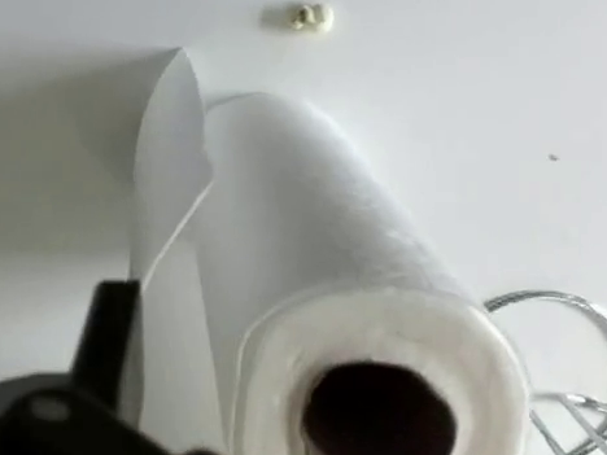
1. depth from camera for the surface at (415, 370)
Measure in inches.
About 10.3 inches.
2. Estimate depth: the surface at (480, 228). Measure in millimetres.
About 560 millimetres.
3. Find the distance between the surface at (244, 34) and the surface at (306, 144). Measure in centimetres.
About 12.2 centimetres.
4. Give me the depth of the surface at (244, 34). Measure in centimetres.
About 50.1 centimetres.
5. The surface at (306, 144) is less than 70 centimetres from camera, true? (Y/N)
Y.
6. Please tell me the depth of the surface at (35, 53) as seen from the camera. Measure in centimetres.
About 48.6 centimetres.
